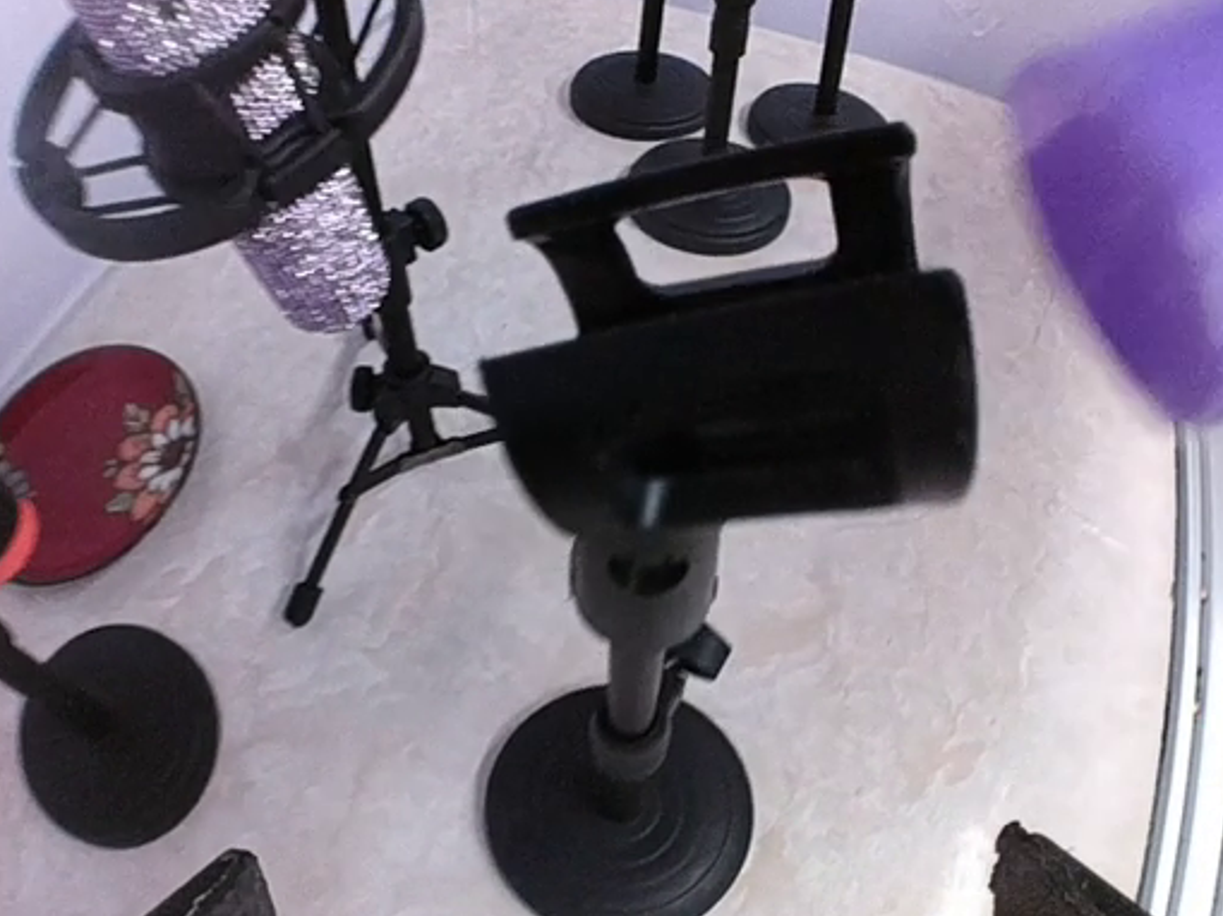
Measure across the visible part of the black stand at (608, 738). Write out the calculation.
Physical span ~ 9.1 cm
Opposite edges: (501, 752), (713, 725)
Span in the image = sqrt((713 - 501)**2 + (752 - 725)**2) = 214 px
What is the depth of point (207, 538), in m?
0.403
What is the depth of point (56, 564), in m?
0.372
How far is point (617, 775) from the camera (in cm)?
23.4
